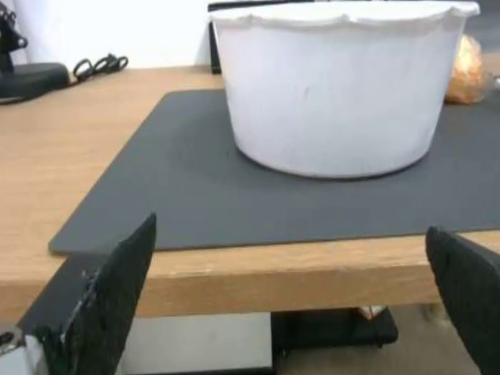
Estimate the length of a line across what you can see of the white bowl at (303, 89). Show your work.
Physical size ≈ 17.5 cm
Opposite edges: (225, 90), (446, 88)
Size in pixels = √((446 - 225)² + (90 - 88)²) = 221 px
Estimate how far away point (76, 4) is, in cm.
75.2
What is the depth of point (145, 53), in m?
0.785
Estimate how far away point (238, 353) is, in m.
1.167
